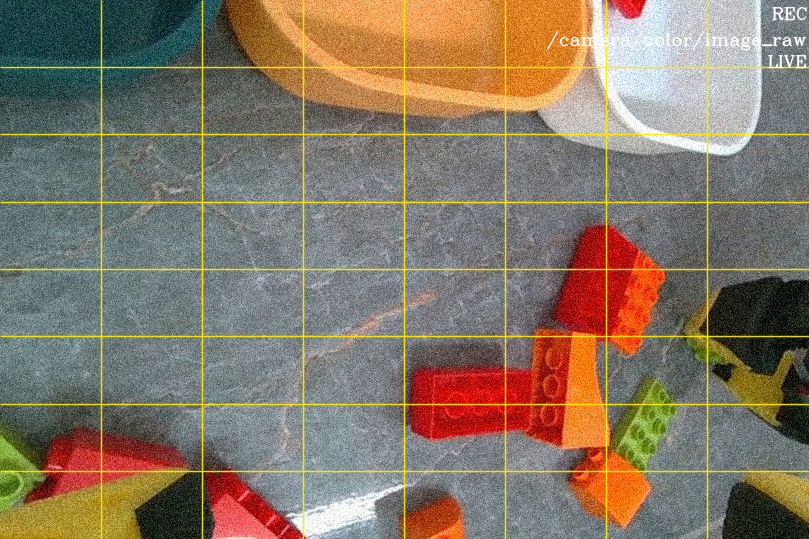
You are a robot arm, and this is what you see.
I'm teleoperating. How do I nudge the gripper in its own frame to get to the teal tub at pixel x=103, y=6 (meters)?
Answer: left by 0.137 / up by 0.073 / forward by 0.166
